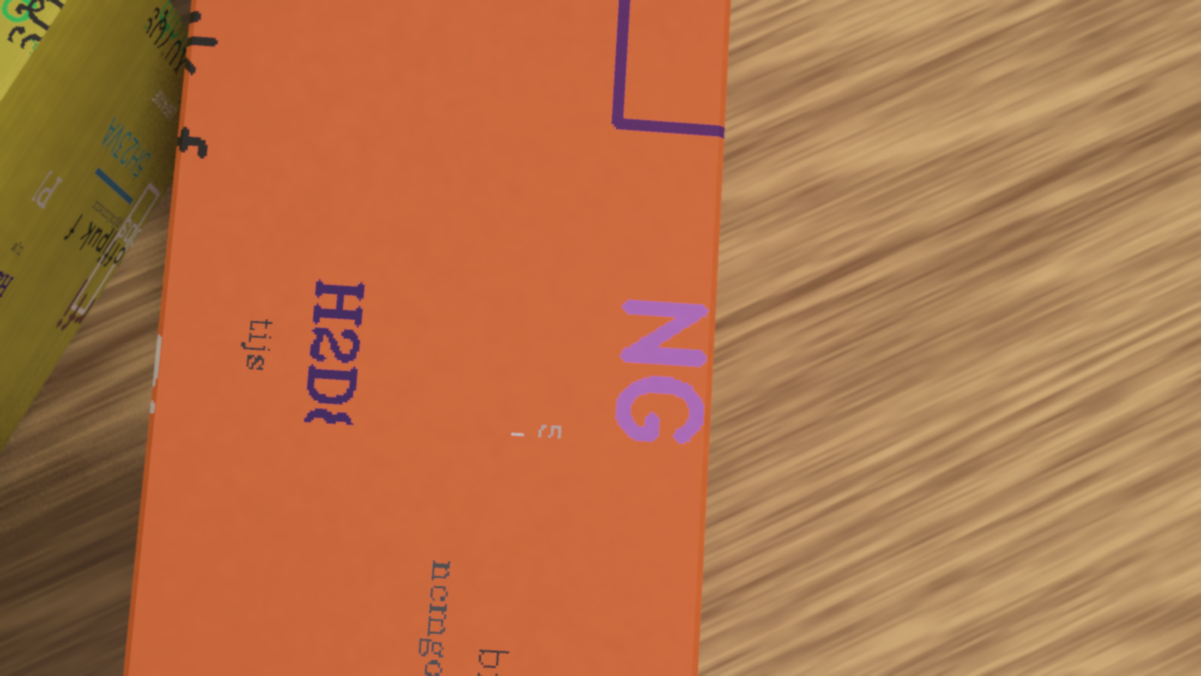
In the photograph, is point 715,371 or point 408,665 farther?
point 715,371

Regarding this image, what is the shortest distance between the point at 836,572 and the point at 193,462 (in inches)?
4.77

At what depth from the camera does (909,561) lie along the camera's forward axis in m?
0.26

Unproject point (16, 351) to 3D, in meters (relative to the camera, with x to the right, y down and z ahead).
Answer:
(-0.091, 0.002, 0.238)

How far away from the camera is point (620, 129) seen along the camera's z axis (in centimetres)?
19.0

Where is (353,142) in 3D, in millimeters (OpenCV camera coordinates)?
(-30, -24, 188)

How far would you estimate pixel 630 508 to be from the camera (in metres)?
0.18

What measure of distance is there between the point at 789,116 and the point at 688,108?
84mm

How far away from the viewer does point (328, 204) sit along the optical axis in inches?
7.34

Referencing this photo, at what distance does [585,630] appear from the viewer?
0.18m

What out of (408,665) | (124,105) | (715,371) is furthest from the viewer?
(715,371)

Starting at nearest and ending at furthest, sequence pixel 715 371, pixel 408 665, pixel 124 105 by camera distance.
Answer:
pixel 408 665 < pixel 124 105 < pixel 715 371

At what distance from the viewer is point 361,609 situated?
7.09 inches

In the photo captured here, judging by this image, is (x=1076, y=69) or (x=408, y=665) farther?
(x=1076, y=69)

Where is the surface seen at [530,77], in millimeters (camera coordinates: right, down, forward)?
(-9, -32, 190)

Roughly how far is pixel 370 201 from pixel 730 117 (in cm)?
10.0

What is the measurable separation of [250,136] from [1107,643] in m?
0.17

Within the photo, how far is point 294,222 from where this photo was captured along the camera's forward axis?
0.19 m

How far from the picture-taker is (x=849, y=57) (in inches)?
10.75

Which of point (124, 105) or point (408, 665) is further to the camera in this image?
point (124, 105)

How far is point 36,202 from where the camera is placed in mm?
215

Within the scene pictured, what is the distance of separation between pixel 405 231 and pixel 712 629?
0.10 m

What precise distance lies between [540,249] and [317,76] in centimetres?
3.5
